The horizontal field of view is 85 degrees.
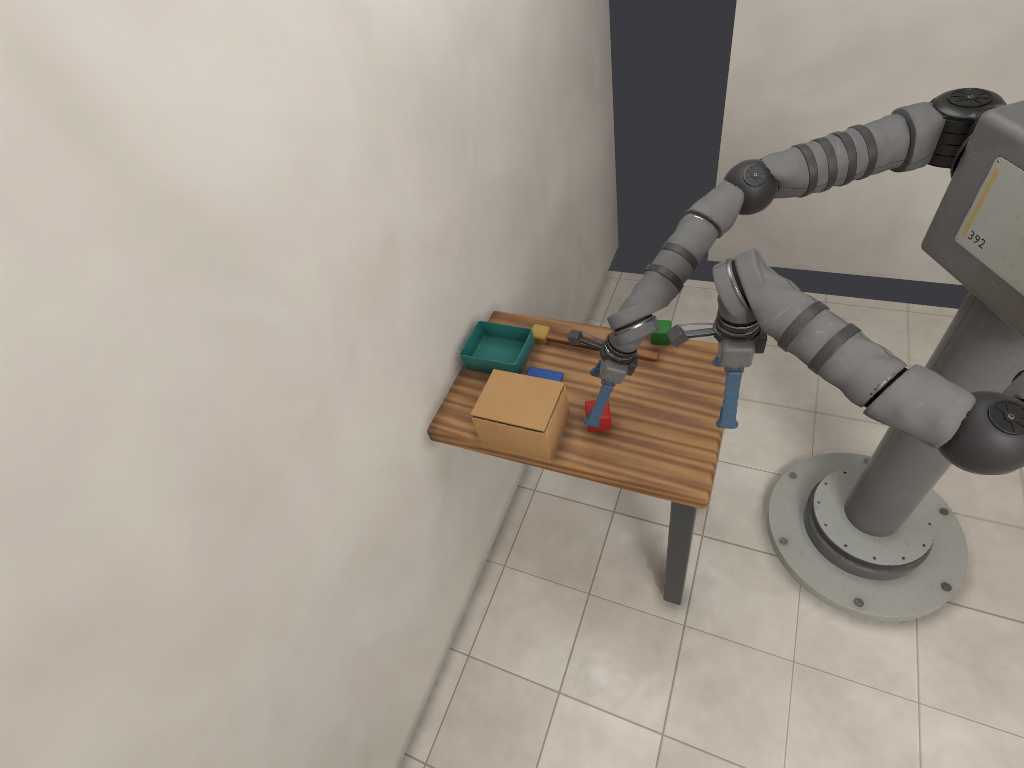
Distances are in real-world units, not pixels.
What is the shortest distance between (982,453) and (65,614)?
107.4 cm

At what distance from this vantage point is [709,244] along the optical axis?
3.376 ft

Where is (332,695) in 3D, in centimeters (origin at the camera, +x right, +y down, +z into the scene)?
(-38.9, 67.6, 120.5)

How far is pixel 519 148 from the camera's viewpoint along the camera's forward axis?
1568 mm

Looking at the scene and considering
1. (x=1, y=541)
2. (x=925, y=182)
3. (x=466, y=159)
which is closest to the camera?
(x=1, y=541)

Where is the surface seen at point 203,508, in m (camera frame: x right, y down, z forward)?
(-0.449, 0.181, 0.809)

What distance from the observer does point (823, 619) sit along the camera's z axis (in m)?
1.62

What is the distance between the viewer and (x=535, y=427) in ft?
3.85

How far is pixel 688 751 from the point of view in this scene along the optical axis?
1.49m

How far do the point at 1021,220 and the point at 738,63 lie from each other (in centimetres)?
145.0

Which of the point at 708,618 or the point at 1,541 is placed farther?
the point at 708,618

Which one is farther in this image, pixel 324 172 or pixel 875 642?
pixel 875 642

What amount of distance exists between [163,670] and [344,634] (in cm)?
45.0

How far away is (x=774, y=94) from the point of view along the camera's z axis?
2027 millimetres

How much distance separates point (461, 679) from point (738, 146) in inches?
86.34

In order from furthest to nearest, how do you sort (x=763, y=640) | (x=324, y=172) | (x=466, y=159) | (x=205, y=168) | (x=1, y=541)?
(x=763, y=640) > (x=466, y=159) > (x=324, y=172) > (x=205, y=168) > (x=1, y=541)

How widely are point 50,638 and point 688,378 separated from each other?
1218 mm

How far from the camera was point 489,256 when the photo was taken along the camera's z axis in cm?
151.8

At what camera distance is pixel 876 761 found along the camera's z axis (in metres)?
1.40

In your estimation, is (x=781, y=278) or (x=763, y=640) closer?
(x=781, y=278)

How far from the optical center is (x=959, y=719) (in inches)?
56.15

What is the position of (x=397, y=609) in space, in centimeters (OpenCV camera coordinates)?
(-28.9, 57.0, 140.4)

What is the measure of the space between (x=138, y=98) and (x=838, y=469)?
80.35 inches
